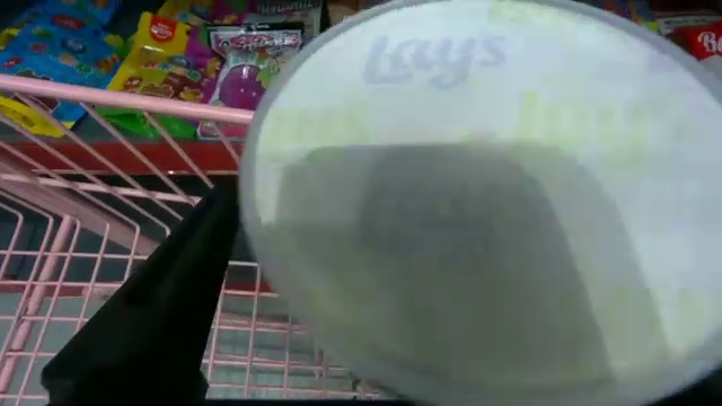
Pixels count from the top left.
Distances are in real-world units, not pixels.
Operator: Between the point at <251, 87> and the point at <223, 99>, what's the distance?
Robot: Around 0.034 m
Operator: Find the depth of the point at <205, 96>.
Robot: Around 0.421 m
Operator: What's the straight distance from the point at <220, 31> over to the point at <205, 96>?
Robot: Around 0.096 m
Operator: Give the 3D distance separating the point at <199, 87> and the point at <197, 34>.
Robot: Around 0.086 m
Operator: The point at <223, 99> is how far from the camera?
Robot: Around 0.415 m
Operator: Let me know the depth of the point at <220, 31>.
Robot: Around 0.450 m
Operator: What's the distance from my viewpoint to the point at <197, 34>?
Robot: Around 0.457 m
